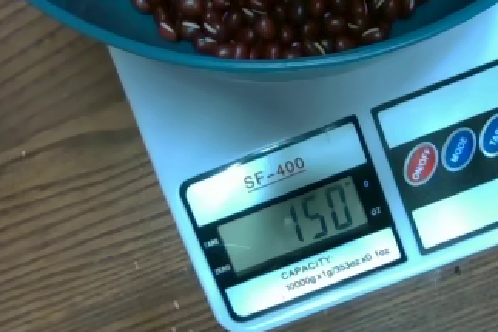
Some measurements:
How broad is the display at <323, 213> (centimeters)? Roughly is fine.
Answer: approximately 2 cm
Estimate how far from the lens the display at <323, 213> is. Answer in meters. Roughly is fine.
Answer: approximately 0.18 m
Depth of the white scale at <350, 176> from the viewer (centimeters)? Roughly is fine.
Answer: approximately 18 cm
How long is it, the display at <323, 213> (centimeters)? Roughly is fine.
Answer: approximately 5 cm
